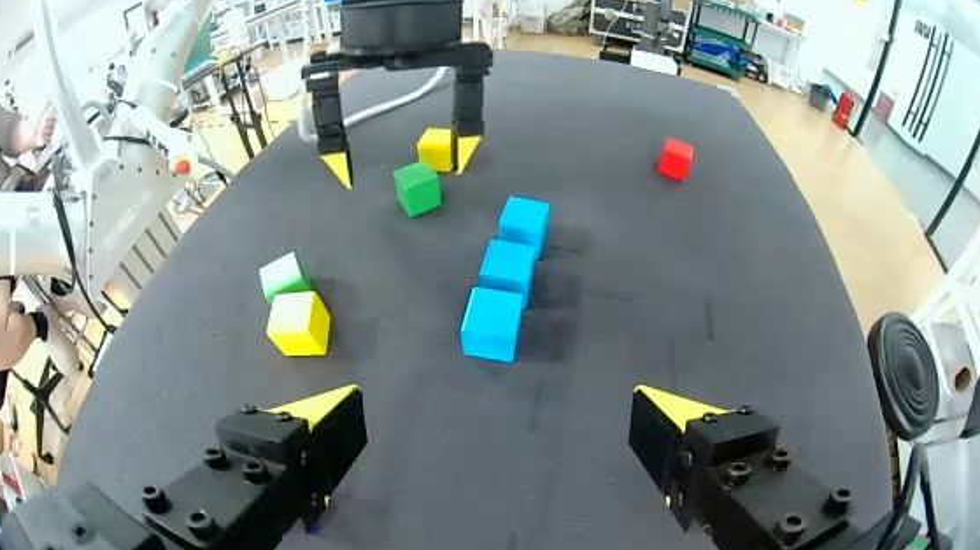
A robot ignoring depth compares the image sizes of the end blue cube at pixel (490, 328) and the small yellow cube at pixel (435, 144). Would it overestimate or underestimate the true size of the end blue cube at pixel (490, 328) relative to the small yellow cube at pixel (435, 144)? Overestimate.
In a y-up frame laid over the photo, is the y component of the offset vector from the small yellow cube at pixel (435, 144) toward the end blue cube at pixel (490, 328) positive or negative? Negative.
